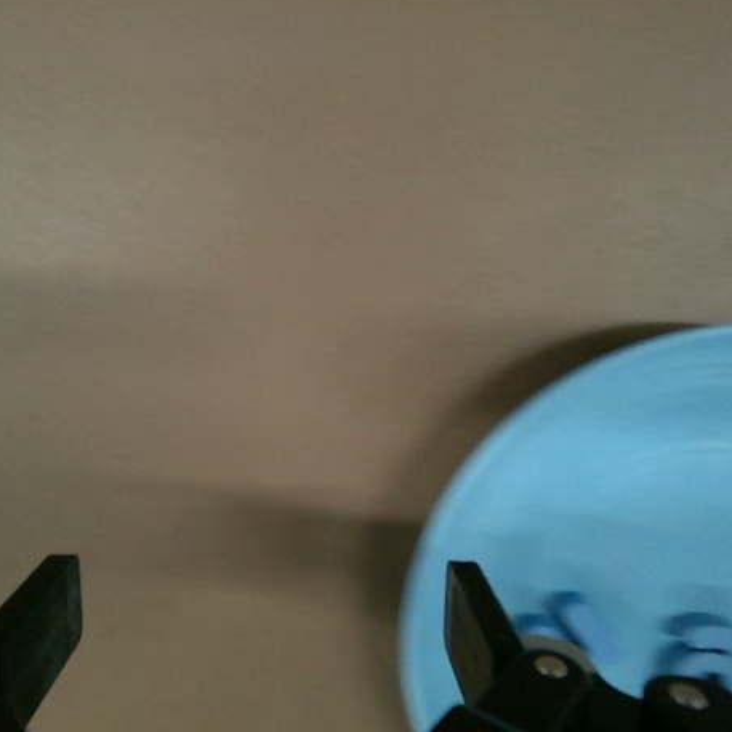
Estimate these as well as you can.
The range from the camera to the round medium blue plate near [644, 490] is 8 inches.
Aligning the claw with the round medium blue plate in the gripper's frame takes 5 inches to the right and 1 inch up.
